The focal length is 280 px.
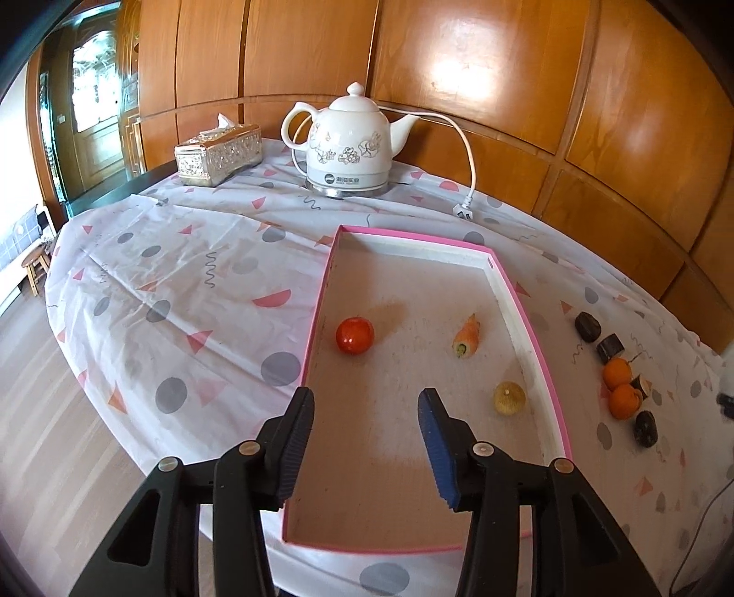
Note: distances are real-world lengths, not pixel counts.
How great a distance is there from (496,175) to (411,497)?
529 mm

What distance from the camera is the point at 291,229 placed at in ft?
1.132

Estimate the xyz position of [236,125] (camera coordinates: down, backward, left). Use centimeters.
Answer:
(-42.1, -45.7, 27.9)

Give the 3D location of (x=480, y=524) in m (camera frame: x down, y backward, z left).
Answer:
(0.046, -0.047, -0.026)

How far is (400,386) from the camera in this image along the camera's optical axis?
0.682 feet

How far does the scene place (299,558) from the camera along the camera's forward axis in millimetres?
128

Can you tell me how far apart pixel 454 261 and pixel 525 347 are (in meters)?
0.142

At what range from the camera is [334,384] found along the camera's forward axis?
0.203 m

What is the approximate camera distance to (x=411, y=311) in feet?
0.861

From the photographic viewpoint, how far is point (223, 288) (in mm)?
263

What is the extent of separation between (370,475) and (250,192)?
451 mm

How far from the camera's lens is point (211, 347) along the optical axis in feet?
0.693

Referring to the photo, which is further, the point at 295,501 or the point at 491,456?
the point at 295,501

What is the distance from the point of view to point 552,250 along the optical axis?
41.1 centimetres

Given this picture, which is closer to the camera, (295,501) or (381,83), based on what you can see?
(295,501)

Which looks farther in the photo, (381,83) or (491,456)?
(381,83)

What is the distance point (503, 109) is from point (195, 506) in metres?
0.595
